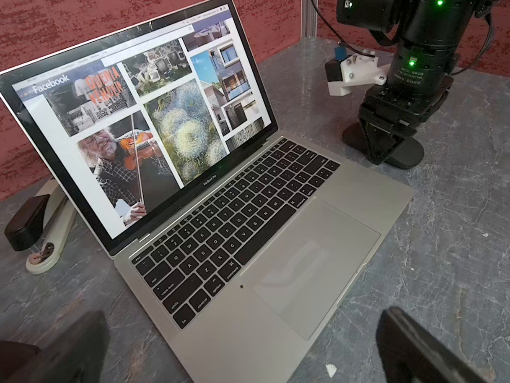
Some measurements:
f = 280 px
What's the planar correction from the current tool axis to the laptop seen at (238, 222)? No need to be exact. left by 1 cm, down by 13 cm
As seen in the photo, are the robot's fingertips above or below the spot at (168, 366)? above
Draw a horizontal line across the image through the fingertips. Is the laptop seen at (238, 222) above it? yes
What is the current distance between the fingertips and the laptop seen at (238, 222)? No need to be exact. 25 cm
